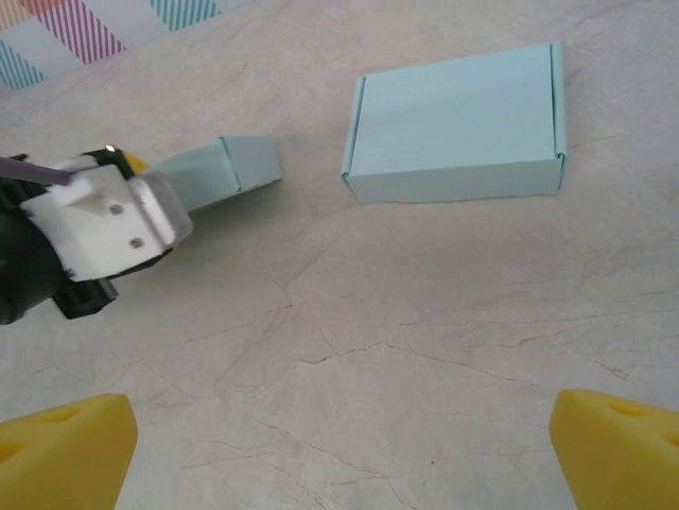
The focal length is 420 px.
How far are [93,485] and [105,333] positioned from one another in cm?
36.7

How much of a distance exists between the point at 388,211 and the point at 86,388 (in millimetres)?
319

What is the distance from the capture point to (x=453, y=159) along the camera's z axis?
28.8cm

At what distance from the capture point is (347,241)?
34.2 centimetres

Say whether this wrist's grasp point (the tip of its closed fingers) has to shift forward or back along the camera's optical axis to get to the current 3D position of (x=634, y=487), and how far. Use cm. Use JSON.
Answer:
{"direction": "back", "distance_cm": 2.4}

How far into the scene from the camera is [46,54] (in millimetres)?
654

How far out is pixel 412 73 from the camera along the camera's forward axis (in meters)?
0.334

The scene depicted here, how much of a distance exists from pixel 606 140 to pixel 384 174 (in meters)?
0.160

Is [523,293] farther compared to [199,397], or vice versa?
[199,397]

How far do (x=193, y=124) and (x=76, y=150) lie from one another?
197mm

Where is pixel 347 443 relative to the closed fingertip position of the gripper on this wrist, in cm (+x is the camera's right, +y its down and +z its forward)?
(0.7, 9.0, 18.6)

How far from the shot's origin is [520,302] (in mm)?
274

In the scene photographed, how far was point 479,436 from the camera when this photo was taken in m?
0.252

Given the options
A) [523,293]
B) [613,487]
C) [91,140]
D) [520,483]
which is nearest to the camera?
[613,487]

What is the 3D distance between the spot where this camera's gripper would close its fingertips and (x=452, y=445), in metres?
0.195

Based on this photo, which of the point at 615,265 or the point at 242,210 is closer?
the point at 615,265

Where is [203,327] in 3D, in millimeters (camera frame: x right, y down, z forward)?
(-114, 62, 361)

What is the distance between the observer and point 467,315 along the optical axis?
0.284 meters

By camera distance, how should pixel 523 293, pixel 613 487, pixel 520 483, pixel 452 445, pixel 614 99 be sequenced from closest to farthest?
pixel 613 487, pixel 520 483, pixel 452 445, pixel 523 293, pixel 614 99

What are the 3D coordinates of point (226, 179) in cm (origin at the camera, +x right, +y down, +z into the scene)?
(-7.8, -5.6, 29.9)

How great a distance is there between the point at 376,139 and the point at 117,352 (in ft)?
0.992

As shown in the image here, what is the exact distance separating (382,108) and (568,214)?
158 millimetres

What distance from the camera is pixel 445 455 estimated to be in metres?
0.255

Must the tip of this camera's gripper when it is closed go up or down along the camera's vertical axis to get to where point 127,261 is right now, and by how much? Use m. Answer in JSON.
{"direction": "up", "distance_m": 0.032}

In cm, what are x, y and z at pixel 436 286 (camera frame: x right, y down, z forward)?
(7.3, 2.1, 29.9)

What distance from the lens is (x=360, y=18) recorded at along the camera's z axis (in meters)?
0.451

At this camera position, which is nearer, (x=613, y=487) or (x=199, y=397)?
(x=613, y=487)
